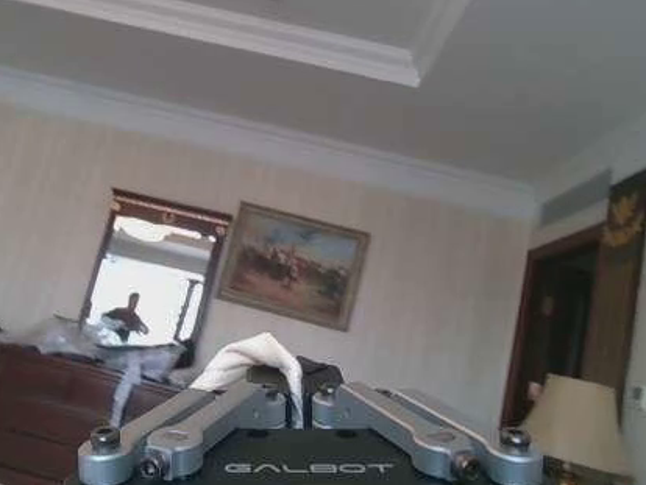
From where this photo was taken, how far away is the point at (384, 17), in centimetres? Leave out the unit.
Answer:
263.8
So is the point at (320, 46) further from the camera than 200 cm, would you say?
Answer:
yes
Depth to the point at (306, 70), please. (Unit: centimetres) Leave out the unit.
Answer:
299.7
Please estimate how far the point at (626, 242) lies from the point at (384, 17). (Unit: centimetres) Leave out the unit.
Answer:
141.6
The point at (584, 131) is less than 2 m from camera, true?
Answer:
no
